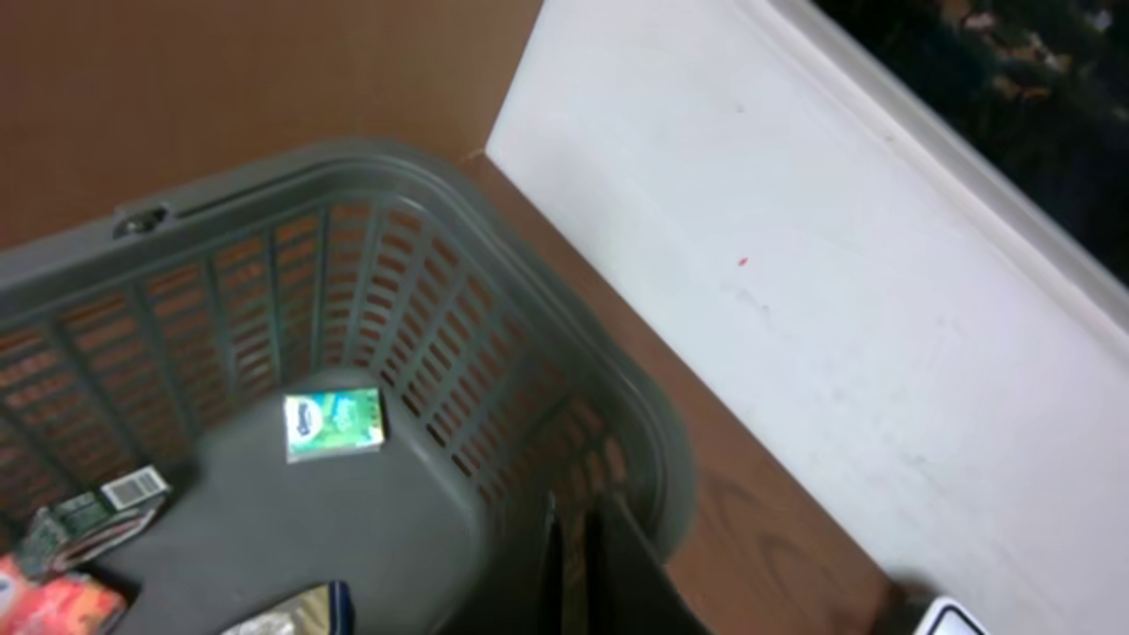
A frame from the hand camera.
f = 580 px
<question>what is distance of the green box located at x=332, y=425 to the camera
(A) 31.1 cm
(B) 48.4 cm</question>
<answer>B</answer>
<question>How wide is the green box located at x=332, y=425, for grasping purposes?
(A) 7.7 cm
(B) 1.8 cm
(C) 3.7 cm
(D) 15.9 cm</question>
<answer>A</answer>
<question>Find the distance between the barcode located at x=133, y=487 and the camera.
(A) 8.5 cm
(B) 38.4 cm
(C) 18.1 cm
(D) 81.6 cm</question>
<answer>B</answer>
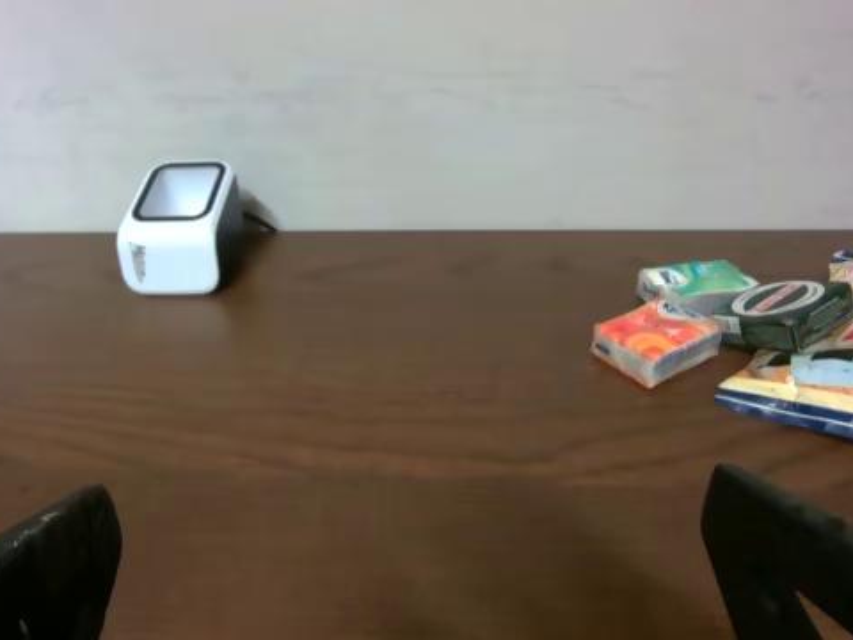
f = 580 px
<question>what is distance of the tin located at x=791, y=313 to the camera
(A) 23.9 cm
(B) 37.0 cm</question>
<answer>B</answer>
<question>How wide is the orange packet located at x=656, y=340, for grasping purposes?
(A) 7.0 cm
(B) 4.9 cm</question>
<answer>A</answer>
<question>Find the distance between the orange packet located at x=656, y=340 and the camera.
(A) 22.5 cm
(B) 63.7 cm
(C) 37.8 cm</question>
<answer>C</answer>
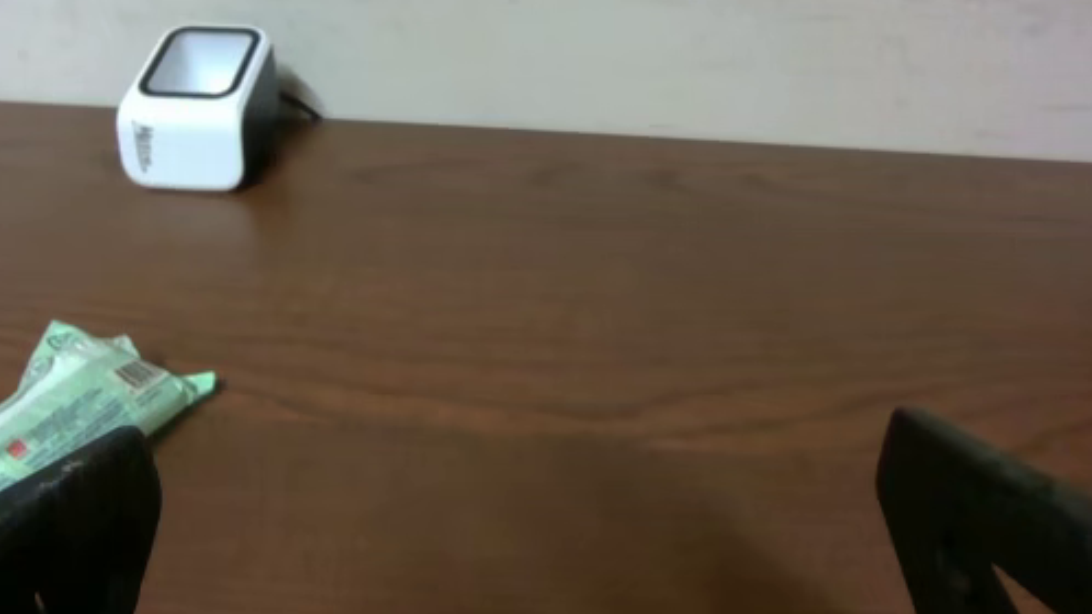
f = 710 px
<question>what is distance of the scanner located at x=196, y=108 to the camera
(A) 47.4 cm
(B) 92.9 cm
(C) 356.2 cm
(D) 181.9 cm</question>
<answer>A</answer>
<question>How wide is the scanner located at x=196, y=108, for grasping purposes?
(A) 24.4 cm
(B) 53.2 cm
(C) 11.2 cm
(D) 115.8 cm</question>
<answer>C</answer>
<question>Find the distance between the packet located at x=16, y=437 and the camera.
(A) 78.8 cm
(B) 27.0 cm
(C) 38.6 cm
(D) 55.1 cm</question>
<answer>B</answer>
